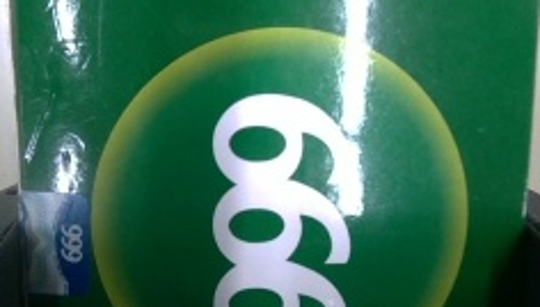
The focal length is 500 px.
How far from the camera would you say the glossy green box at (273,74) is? Its depth is about 7.0 centimetres.
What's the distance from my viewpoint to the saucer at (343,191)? I can't see the saucer here.
